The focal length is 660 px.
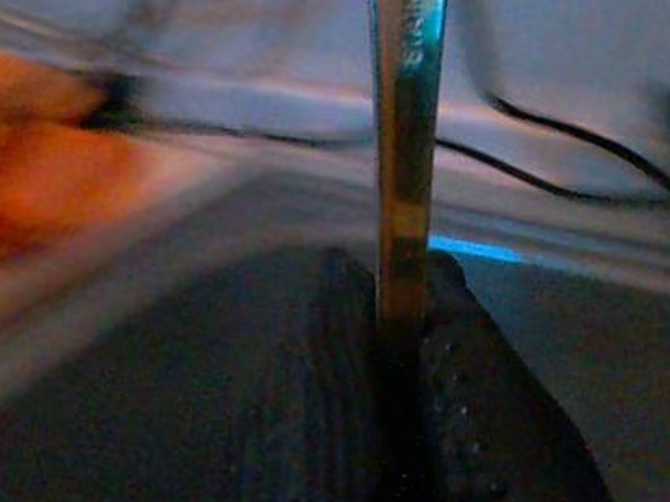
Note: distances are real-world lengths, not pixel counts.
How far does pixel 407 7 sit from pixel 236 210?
0.975 ft

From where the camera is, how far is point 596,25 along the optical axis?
0.338m

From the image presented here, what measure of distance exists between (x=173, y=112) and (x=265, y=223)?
0.171 m

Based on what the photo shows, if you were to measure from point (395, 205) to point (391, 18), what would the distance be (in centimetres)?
1.9

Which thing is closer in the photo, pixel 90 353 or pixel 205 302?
pixel 90 353

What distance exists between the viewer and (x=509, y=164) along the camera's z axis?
0.379 meters

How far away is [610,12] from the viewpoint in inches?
13.06

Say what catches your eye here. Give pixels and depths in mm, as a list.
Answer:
- stainless-steel utensil handle (412,64): 67 mm

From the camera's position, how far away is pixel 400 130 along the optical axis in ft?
0.222

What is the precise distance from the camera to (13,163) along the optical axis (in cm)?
28.9

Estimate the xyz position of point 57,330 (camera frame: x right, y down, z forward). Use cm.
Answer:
(-10.6, 3.0, 25.0)

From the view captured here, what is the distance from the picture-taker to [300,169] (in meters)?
0.403

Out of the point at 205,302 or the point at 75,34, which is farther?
the point at 75,34

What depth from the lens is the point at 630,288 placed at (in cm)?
30.5

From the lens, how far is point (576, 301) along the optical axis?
1.042 feet

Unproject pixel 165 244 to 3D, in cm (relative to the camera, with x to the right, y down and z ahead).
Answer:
(-8.4, -0.3, 31.8)

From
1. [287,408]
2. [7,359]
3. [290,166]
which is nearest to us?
[287,408]

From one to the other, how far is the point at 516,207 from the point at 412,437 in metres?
0.307
